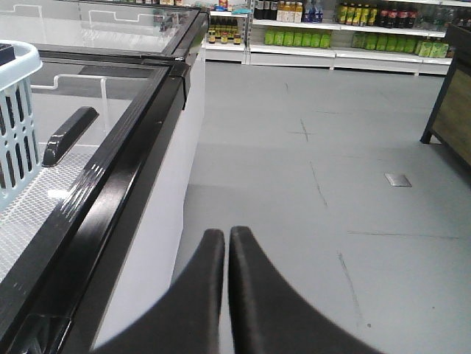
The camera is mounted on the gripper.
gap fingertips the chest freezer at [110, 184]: 351 millimeters
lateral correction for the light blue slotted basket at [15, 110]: left
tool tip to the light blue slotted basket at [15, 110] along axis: 289 millimeters
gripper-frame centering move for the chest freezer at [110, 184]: left by 136 millimeters / down by 117 millimeters
